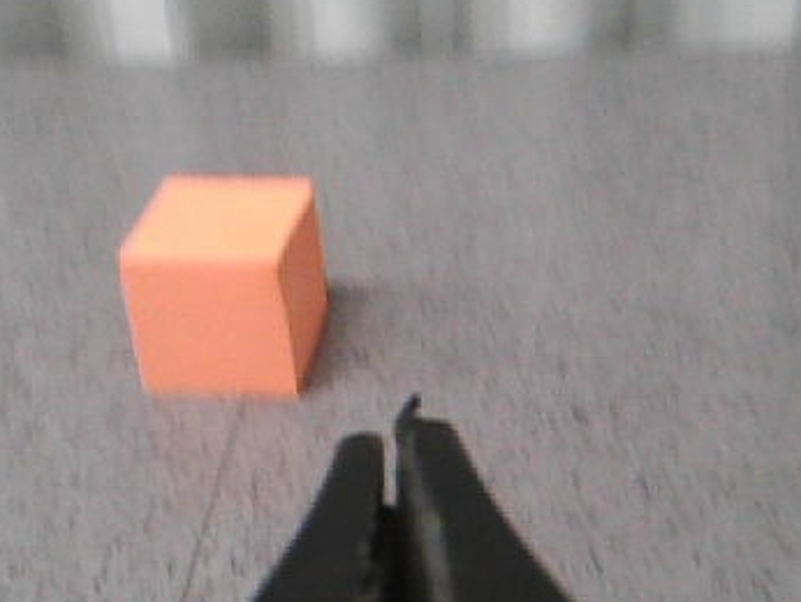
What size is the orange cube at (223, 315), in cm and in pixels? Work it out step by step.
Real size: about 8.6 cm
Endpoints: (223, 177), (223, 394)
Size in the image = 394 - 177 = 217 px
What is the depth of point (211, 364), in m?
0.426
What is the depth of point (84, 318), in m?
0.483
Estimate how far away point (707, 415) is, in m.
0.406
